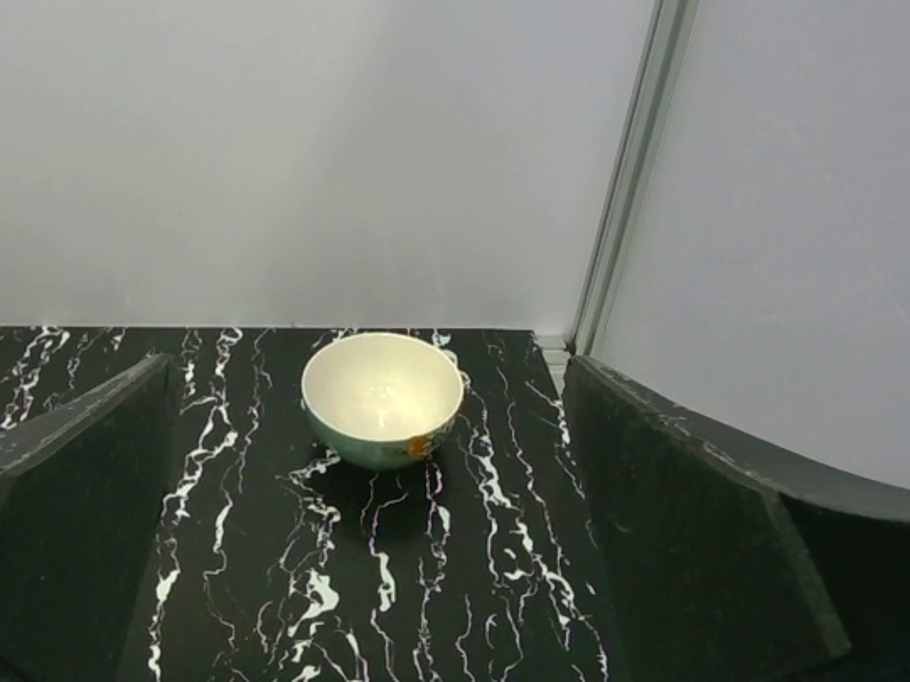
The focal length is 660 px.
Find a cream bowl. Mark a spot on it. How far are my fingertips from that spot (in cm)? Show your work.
Where the fingertips would meet: at (369, 371), depth ≈ 14.9 cm
Cream bowl: at (380, 399), depth ≈ 68.5 cm
Forward = object depth - fingertip depth = 68.5 - 14.9 = 53.6 cm
Right of the fingertips ≈ 0.5 cm
Down from the fingertips ≈ 10.0 cm
Distance = √(forward² + right² + down²) = √(53.6² + 0.5² + 10.0²) = 54.5 cm
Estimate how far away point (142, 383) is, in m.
0.13
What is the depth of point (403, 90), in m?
0.67
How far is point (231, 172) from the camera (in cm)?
70.8
